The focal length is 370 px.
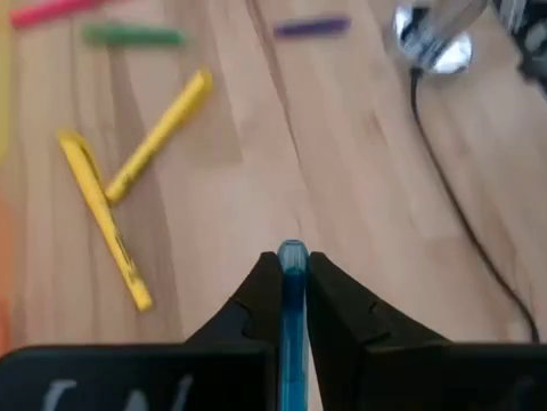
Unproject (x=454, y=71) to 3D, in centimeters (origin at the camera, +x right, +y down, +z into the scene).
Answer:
(18.8, -14.0, 38.9)

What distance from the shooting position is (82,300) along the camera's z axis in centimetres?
22.1

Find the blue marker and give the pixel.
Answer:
(291, 299)

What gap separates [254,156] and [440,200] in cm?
17.2

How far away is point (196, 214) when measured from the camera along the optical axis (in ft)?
0.867

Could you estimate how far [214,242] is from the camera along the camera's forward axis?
259mm

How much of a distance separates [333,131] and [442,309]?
0.171 meters

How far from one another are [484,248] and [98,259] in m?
0.311

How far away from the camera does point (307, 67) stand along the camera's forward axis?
1.161 feet

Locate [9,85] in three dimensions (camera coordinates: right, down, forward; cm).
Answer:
(-19.4, -8.8, 26.4)

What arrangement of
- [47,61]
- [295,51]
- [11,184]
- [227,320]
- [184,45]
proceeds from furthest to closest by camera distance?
[295,51]
[184,45]
[47,61]
[11,184]
[227,320]

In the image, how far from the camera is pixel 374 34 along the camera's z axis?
1.319 ft

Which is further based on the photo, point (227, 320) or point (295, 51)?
point (295, 51)

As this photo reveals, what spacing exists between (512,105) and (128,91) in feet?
1.332

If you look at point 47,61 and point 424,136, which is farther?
point 424,136

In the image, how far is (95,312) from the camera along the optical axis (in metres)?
0.221

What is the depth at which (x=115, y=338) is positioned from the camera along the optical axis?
0.715 ft

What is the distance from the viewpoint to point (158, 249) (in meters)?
0.247
